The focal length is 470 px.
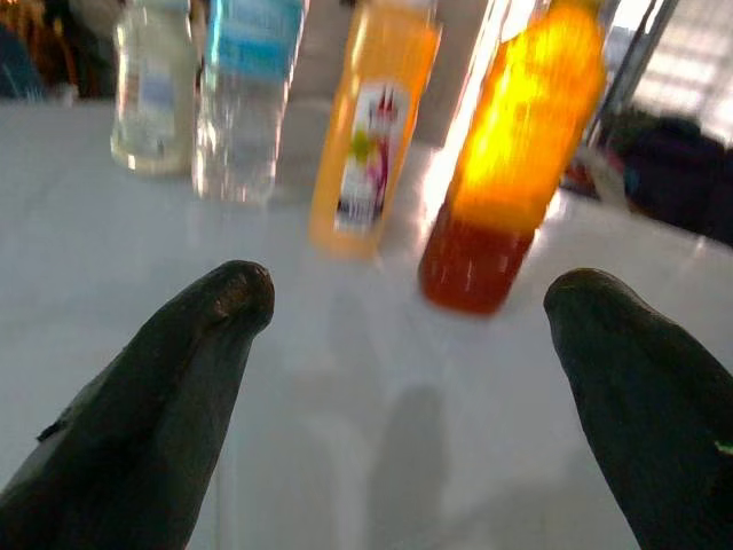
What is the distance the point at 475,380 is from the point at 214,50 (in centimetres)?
26.4

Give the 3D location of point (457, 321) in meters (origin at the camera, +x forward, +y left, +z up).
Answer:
(0.304, -0.061, -0.035)

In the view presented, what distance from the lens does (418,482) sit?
180 millimetres

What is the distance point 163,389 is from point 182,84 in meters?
0.332

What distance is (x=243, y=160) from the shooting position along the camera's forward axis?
1.101ft

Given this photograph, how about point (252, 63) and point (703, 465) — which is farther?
point (252, 63)

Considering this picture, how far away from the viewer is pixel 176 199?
0.354 meters

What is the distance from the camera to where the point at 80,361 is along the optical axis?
19.0cm

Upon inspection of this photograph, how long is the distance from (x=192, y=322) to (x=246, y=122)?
0.278m

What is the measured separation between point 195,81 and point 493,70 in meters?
0.218

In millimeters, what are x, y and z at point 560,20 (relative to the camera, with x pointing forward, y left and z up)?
(235, -100, 127)

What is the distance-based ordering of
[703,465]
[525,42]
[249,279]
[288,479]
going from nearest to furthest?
[703,465], [249,279], [288,479], [525,42]

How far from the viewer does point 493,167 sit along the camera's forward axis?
26.0 cm

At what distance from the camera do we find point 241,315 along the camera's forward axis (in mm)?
84

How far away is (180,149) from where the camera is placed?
1.171ft

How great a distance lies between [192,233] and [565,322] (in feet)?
0.893

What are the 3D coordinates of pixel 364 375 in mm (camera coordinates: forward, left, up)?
(229, 0, -53)

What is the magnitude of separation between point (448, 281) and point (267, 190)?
160 millimetres

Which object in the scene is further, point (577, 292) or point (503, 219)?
point (503, 219)

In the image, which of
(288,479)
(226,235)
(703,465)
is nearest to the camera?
(703,465)

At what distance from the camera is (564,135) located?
0.800 ft

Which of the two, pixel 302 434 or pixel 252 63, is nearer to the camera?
pixel 302 434

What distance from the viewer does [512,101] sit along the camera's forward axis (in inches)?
9.64
